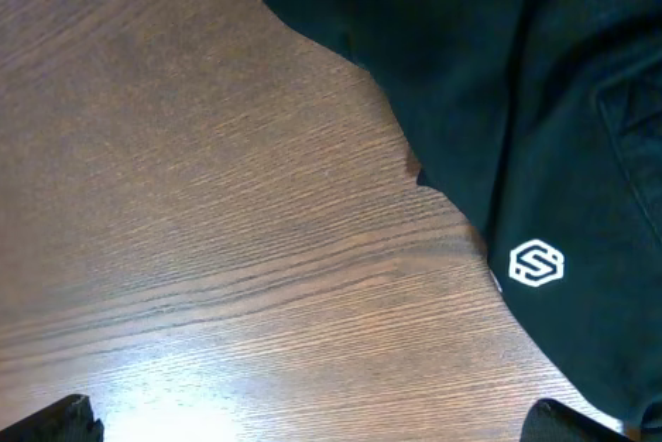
Compute the depth of the white logo at pixel <537, 260> in camera coordinates.

~19.8 cm

I'm aiming for the white logo at pixel <537, 260>: left or right from here?

Right

